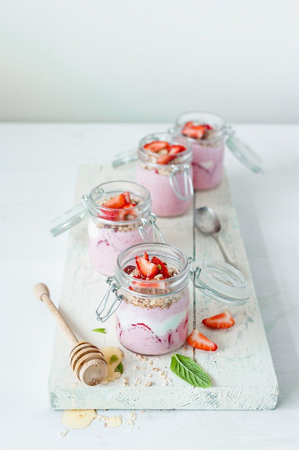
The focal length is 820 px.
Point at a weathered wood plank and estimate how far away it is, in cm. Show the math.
Position in the image: (224, 367)
Endpoints: (69, 233), (271, 408)
Size in the image = √((271 − 69)² + (408 − 233)²) = 267 px
True size ≈ 29.0 cm
Distance = focal length × true size / size in the image = 820 × 29.0 / 267 = 89.1 cm
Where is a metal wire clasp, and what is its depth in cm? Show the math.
Position in the image: (105, 300)
Endpoints: (102, 321), (113, 277)
Size in the image = √((113 − 102)² + (321 − 277)²) = 45 px
True size ≈ 4.9 cm
Distance = focal length × true size / size in the image = 820 × 4.9 / 45 = 89.3 cm
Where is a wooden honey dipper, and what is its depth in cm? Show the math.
Position in the image: (82, 350)
Endpoints: (37, 284), (100, 382)
Size in the image = √((100 − 37)² + (382 − 284)²) = 117 px
True size ≈ 12.0 cm
Distance = focal length × true size / size in the image = 820 × 12.0 / 117 = 84.1 cm
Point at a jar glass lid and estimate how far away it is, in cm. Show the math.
Position in the image: (222, 282)
Endpoints: (195, 268), (248, 297)
Size in the image = √((248 − 195)² + (297 − 268)²) = 60 px
True size ≈ 6.7 cm
Distance = focal length × true size / size in the image = 820 × 6.7 / 60 = 91.6 cm
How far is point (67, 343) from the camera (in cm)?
89.7
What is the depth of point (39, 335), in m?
0.95
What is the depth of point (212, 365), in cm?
87.2
